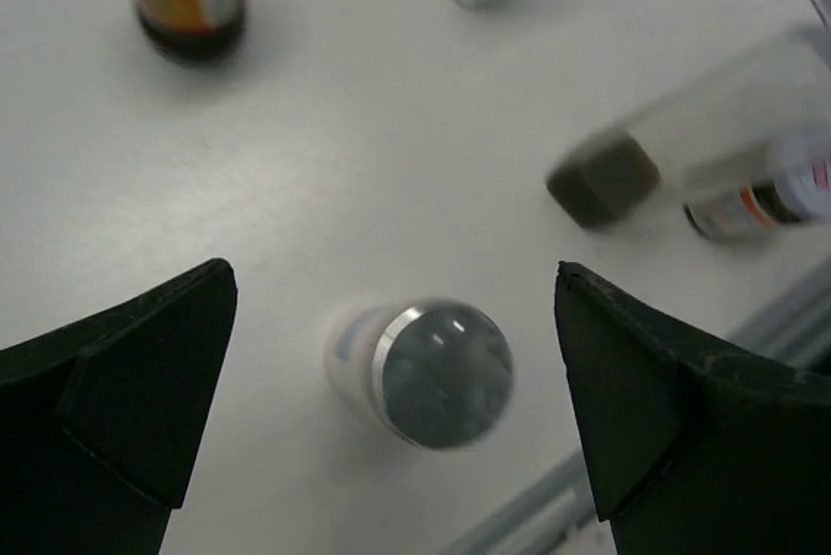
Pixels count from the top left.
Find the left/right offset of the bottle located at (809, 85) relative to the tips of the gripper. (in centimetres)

right by 17.3 cm

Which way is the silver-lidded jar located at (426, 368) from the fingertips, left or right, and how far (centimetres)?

right by 1.0 cm

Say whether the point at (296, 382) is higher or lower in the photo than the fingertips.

lower

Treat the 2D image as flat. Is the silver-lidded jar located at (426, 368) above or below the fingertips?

below

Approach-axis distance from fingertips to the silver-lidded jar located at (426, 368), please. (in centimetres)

around 0.9 cm

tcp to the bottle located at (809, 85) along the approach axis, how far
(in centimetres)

around 11.3 cm

